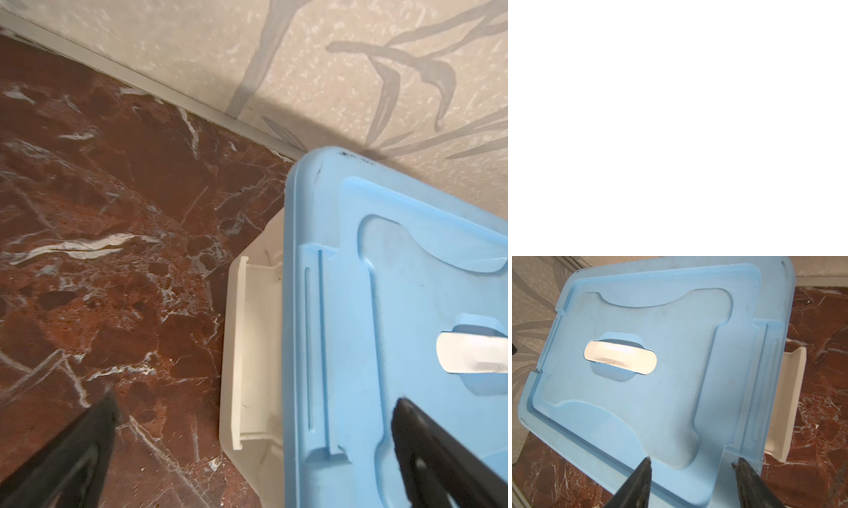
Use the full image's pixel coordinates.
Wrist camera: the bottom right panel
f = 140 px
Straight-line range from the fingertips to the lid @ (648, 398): 0.074 m.
